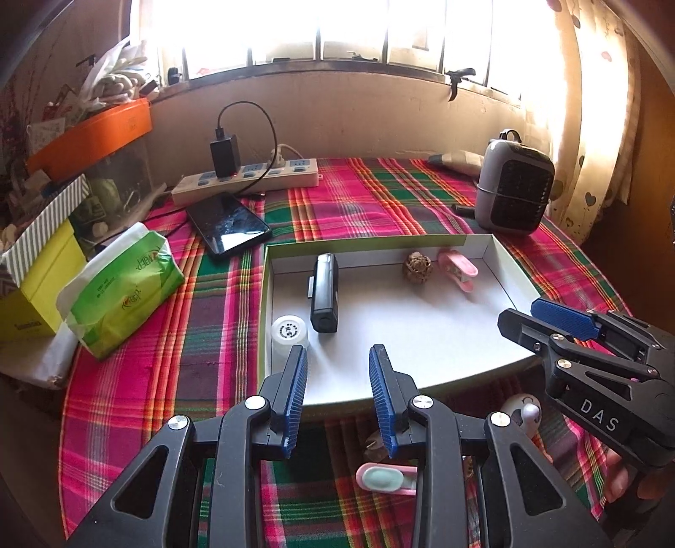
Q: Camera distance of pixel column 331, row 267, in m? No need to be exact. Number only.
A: 0.22
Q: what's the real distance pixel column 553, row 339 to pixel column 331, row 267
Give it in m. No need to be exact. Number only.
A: 0.17
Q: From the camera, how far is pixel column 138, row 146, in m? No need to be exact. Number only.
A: 0.36
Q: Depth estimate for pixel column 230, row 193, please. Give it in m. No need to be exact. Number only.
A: 0.38
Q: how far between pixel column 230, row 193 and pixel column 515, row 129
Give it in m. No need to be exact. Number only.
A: 0.74
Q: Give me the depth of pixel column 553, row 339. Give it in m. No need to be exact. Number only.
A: 0.09
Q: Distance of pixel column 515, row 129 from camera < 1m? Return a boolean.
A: True
